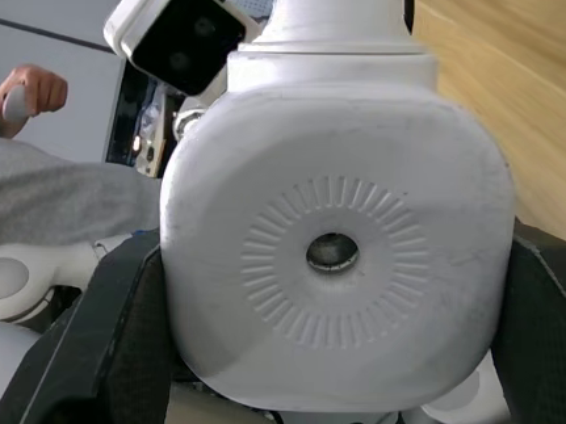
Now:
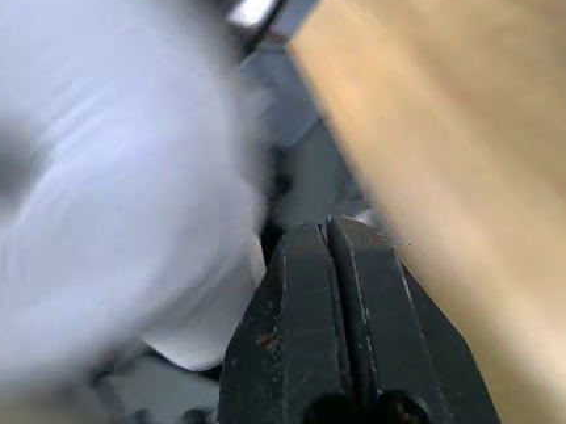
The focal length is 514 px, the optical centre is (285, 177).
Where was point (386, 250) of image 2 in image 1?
on the gripper
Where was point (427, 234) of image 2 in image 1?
[558, 209]
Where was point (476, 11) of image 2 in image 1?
out of view
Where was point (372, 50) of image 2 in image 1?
[458, 45]
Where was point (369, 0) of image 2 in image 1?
out of view
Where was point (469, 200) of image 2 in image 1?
out of view
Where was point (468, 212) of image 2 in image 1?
out of view
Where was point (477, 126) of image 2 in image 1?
out of view
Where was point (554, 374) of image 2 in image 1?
out of view
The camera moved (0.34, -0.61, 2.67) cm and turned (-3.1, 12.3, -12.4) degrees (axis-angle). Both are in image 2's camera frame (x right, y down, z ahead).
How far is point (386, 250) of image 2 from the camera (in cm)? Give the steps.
Same point in image 1: it moves with the camera, so can't triangulate
Depth by eye ≈ 7.8 cm
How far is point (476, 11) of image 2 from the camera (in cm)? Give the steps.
Same point in image 1: out of view, so can't triangulate
Depth by eye ≈ 43.7 cm
